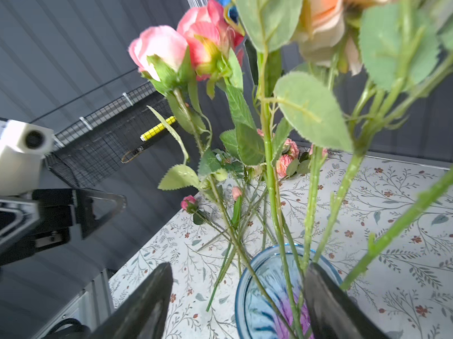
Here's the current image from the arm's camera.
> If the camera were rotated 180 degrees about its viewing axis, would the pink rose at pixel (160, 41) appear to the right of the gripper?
Yes.
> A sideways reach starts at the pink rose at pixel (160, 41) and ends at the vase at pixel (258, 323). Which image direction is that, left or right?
Right.
